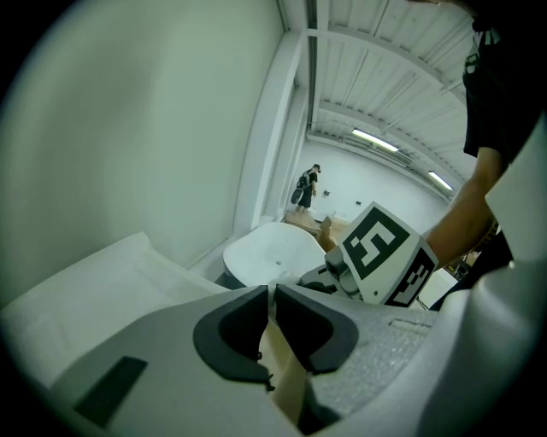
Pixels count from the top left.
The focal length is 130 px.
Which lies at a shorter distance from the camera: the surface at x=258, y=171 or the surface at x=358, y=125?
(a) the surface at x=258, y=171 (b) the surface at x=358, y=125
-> (a)
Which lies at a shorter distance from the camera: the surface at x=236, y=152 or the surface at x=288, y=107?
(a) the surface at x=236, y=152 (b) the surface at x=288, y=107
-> (a)
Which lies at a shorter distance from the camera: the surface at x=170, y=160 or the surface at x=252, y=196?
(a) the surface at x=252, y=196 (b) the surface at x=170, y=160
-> (b)
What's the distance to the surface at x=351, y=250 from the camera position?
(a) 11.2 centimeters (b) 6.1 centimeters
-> (a)
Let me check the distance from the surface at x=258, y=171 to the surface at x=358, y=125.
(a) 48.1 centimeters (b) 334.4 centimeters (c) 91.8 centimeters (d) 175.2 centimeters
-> (b)
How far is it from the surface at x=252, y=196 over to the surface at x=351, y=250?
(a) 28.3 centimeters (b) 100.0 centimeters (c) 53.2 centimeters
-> (b)
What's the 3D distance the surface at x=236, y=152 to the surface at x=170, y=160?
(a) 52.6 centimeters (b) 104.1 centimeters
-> (a)
